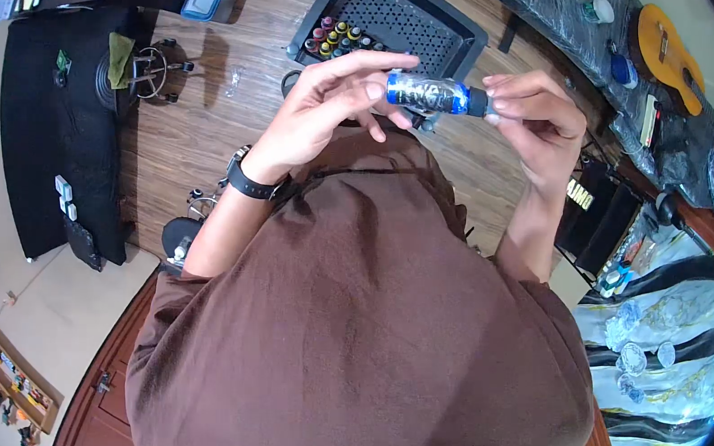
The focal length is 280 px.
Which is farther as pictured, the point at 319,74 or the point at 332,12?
the point at 332,12

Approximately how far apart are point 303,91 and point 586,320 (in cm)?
209.0

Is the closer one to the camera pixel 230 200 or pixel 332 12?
pixel 230 200

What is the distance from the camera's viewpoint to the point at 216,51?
1.052 metres

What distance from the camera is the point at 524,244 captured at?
0.304 meters

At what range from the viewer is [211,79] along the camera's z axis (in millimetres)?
1135

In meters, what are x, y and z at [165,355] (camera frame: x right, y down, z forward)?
(-0.150, 0.107, 0.163)

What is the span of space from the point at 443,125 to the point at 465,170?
28.0cm

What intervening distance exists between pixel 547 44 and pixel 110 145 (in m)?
2.517

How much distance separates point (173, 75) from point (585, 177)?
2.503 m

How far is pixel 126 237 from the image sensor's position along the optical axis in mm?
1480

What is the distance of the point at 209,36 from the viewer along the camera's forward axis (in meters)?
0.998

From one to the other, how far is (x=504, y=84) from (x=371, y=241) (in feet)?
0.574

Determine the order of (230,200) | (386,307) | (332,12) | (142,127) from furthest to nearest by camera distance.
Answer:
(142,127) → (332,12) → (230,200) → (386,307)

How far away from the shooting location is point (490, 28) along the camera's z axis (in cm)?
105.9

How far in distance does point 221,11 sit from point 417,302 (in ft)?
4.787

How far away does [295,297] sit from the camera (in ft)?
0.593

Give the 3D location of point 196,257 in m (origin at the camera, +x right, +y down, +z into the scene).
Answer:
(-0.190, 0.042, 0.291)

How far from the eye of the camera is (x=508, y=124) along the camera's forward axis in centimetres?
19.2

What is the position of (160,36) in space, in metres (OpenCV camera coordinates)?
(-1.014, -0.976, 0.922)

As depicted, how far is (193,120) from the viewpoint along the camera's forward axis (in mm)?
1211

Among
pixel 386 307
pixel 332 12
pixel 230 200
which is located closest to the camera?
pixel 386 307
